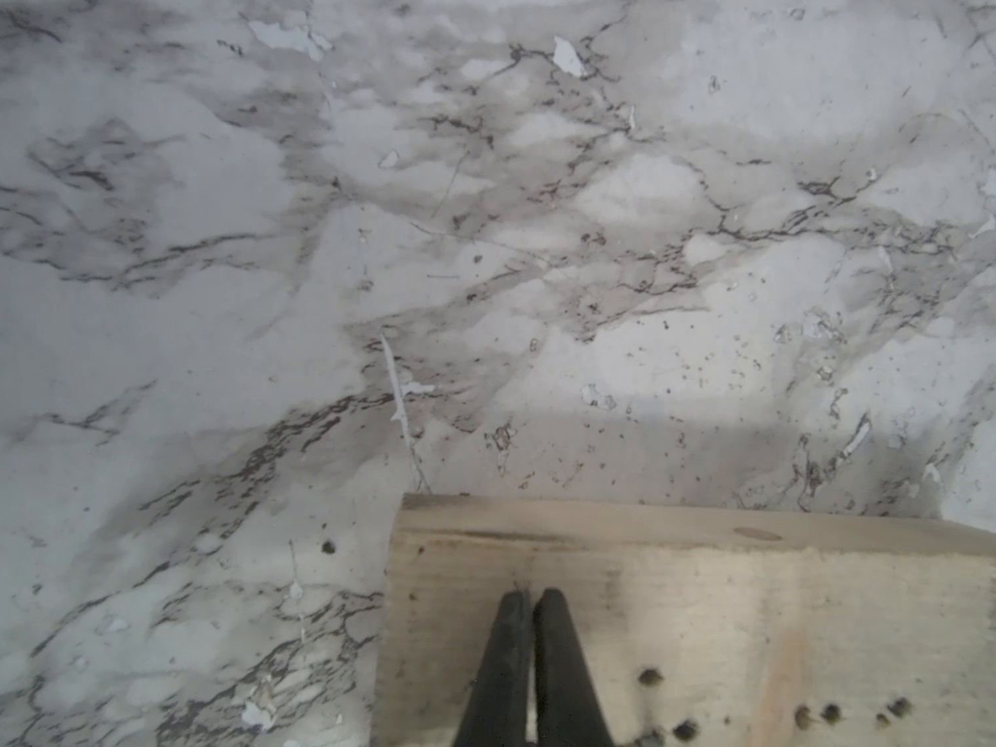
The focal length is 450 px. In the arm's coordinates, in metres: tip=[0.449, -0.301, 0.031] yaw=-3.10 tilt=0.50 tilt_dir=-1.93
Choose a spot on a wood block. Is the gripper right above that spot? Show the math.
Wood block: at (817, 629)
Where the gripper would land: (505, 562)
Offset right in the picture: about 0.066 m
Offset up in the picture: about -0.008 m
Picture right, in the arm's axes = (cos(yaw), sin(yaw)) = (cos(-3.10), sin(-3.10)) = (-0.999, -0.042)
Picture up, in the arm's axes = (-sin(yaw), cos(yaw)) = (0.042, -0.999)
Move = offset right * picture right + offset up * picture up = 0.066 * (-0.999, -0.042) + (-0.008) * (0.042, -0.999) = (-0.066, 0.005) m
Goal = tip + move = (0.449, -0.301) + (-0.066, 0.005) = (0.383, -0.296) m
Distance to move = sqrt((-0.066)^2 + 0.005^2) = 0.066 m
Lined up (within 0.02 m)? 0.066 >= 0.02, so no
